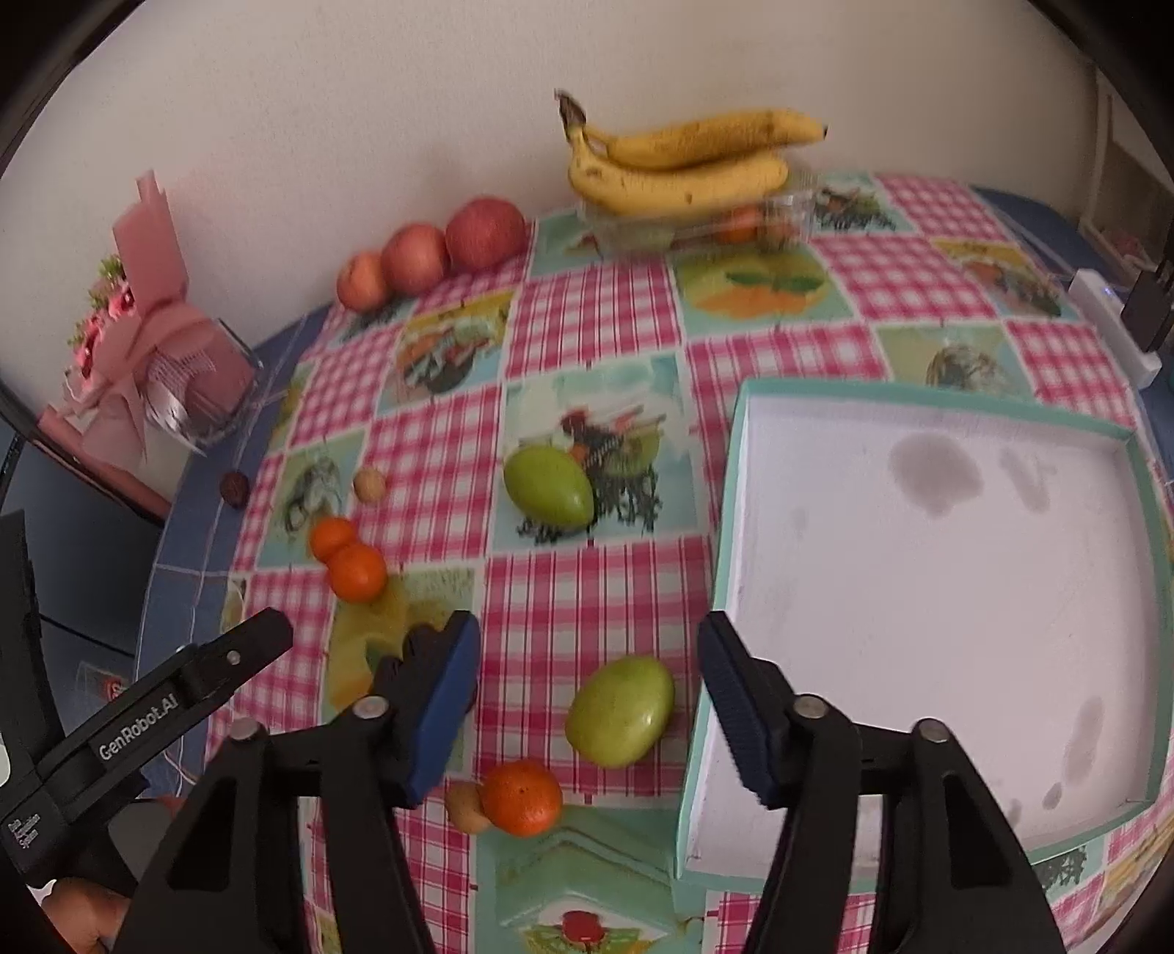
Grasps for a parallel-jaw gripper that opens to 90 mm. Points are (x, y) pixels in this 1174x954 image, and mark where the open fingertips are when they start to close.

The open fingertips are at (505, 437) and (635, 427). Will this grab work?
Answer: No

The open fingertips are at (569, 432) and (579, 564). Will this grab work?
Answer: Yes

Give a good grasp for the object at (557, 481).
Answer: [[512, 531], [599, 459]]

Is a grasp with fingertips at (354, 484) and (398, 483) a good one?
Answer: Yes

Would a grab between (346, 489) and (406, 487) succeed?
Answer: Yes

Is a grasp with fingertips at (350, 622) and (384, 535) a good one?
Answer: Yes

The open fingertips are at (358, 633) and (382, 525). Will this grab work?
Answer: Yes

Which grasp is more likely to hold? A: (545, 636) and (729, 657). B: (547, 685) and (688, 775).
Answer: B

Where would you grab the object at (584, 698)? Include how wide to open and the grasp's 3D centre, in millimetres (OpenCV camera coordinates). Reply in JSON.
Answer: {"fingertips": [[576, 672], [685, 746]], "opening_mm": 60, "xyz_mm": [19, 89, 182]}

